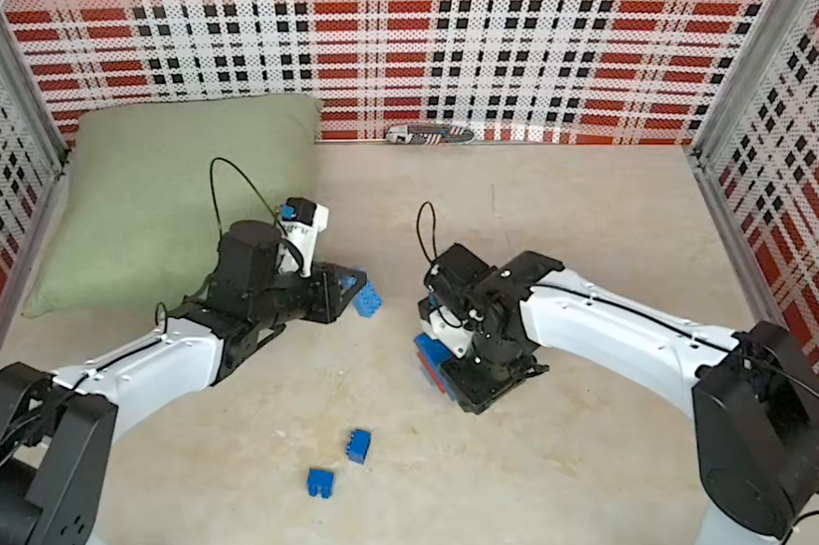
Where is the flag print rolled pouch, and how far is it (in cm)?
(403, 132), 123.4 cm
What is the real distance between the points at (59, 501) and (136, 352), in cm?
14.4
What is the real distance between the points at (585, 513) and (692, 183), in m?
0.64
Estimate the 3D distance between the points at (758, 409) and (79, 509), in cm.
47.1
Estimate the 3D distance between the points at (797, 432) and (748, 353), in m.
0.06
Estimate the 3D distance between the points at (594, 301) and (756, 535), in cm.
20.2
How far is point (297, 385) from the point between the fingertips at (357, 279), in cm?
18.3
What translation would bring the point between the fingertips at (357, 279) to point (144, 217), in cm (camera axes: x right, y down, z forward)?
-30.2, -8.0, 8.4
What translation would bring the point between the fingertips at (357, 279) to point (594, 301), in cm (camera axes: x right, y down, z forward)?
20.4, -0.9, -30.1
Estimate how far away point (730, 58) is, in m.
1.13
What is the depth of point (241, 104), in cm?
121.0
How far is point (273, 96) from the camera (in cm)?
120.8
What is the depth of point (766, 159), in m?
1.11
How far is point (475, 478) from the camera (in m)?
0.87
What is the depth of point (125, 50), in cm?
112.2
